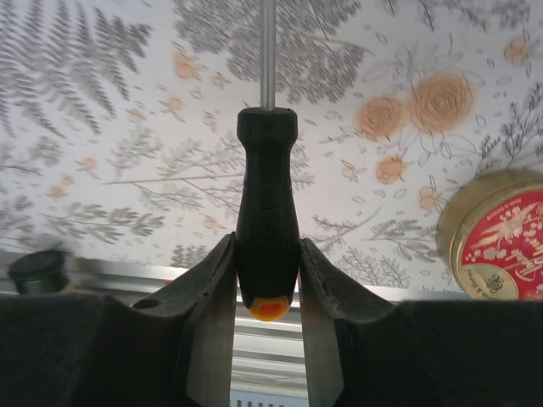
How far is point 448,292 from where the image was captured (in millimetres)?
275

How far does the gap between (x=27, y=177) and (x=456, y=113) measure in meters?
0.336

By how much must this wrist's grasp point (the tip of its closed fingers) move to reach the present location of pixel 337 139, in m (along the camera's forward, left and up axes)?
(0.091, -0.048, 0.064)

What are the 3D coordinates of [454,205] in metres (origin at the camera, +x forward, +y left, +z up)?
(0.238, -0.130, -0.003)

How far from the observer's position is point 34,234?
0.295 metres

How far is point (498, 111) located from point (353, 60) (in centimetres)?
10.4

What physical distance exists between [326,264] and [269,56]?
0.226 feet

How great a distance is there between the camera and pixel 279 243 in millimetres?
122

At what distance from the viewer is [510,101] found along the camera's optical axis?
22.0 centimetres

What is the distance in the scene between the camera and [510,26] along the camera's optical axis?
20.6cm

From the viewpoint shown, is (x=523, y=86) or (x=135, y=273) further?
(x=135, y=273)

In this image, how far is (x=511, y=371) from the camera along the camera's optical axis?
29 millimetres

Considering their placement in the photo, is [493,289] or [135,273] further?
[135,273]

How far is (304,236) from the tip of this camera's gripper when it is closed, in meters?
0.123

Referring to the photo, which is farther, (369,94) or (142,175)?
(142,175)

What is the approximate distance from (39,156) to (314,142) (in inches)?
8.70

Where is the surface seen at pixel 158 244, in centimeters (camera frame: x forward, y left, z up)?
(28.6, 9.9, -3.6)

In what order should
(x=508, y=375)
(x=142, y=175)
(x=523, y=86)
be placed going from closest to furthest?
(x=508, y=375), (x=523, y=86), (x=142, y=175)

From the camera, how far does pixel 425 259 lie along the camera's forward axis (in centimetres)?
26.6

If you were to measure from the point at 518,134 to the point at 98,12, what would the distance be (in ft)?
0.985

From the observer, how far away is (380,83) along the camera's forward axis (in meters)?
0.224

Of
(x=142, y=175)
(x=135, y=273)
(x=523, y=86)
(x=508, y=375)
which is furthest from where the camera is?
(x=135, y=273)

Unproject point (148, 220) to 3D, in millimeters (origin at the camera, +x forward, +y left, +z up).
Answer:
(278, 104, -16)

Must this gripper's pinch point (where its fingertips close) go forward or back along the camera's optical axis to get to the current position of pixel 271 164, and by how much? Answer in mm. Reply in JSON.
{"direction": "back", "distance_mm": 37}

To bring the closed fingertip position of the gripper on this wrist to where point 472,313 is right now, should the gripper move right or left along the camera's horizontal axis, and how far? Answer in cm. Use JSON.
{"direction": "right", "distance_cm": 2.1}

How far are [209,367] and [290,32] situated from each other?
0.210 m

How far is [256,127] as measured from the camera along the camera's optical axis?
0.107 m
